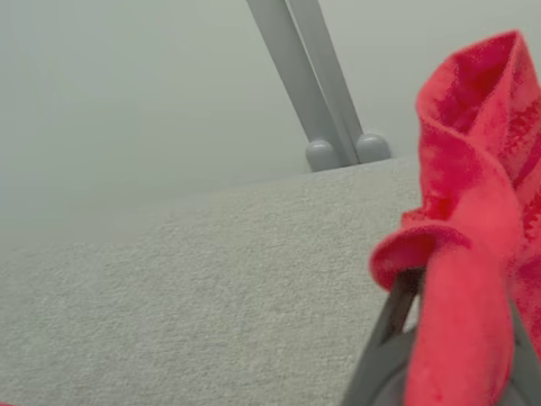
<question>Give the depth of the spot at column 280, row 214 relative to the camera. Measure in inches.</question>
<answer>Somewhere near 15.0 in.</answer>
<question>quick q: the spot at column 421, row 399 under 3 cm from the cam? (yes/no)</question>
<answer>No</answer>
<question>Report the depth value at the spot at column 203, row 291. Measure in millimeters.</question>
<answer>Depth: 333 mm.</answer>
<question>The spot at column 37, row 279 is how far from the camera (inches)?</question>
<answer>Roughly 16.7 in.</answer>
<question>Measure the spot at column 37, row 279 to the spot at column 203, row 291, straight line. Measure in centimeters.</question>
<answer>That's roughly 14.8 cm.</answer>
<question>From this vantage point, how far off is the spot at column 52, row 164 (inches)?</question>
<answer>Somewhere near 34.6 in.</answer>
